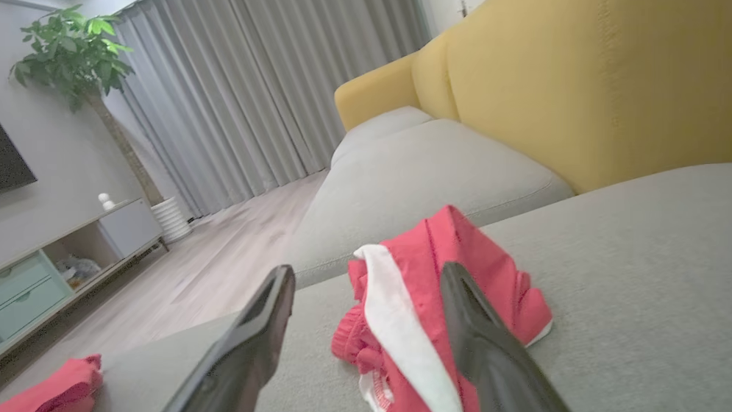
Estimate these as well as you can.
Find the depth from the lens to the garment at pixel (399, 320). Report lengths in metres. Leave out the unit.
0.214

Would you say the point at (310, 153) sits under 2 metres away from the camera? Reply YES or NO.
NO.

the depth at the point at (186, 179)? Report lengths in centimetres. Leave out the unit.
390.0

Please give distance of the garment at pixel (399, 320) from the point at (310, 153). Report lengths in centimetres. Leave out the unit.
368.7

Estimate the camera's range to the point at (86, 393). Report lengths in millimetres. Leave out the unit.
316

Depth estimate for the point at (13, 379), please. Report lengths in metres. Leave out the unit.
1.615

